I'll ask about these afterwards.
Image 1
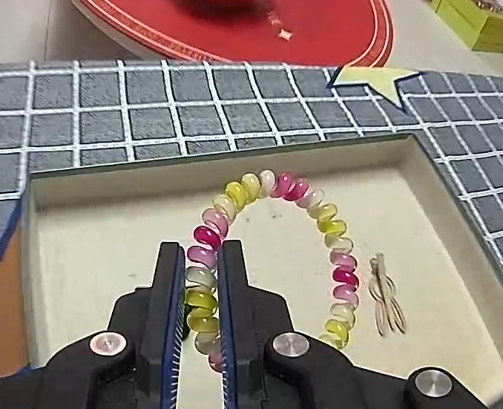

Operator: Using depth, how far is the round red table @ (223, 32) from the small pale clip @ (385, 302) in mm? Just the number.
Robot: 499
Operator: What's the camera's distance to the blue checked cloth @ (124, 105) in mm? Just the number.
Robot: 356
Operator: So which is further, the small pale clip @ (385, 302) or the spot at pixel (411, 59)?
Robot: spot at pixel (411, 59)
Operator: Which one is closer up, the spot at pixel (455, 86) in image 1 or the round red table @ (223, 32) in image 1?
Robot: spot at pixel (455, 86) in image 1
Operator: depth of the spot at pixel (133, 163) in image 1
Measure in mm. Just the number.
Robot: 276
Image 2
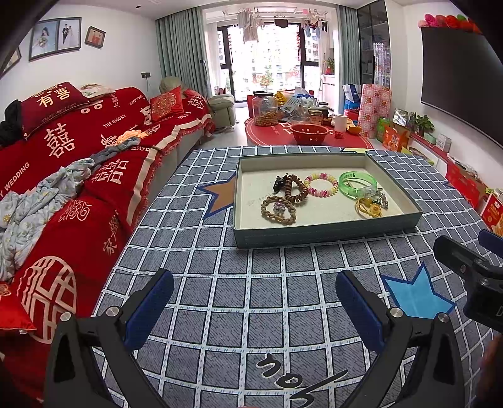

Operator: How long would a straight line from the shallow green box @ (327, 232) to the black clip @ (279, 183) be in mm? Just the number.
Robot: 132
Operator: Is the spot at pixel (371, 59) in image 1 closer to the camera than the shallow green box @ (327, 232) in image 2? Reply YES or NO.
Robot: NO
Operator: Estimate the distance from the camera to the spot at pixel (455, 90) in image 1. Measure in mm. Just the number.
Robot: 474
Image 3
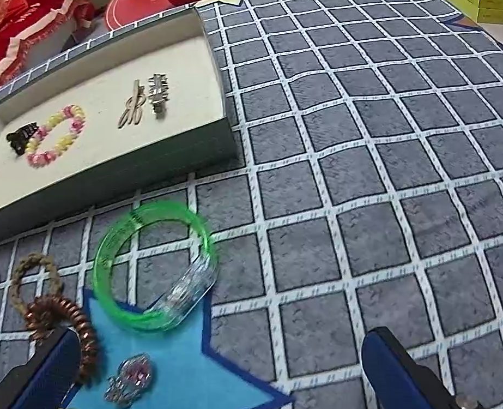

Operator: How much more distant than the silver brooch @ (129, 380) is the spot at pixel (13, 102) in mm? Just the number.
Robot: 191
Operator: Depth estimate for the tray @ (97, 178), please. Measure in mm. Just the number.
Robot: 203
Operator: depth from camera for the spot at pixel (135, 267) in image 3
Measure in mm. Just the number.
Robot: 188
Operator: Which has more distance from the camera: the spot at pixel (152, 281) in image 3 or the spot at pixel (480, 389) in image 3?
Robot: spot at pixel (152, 281) in image 3
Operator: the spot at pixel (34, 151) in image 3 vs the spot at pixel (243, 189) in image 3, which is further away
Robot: spot at pixel (34, 151) in image 3
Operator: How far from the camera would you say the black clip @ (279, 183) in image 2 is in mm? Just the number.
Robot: 327
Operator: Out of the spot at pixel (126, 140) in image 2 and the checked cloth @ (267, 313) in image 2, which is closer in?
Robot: checked cloth @ (267, 313) in image 2
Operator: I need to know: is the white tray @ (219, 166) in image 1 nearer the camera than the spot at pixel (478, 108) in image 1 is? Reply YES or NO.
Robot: YES
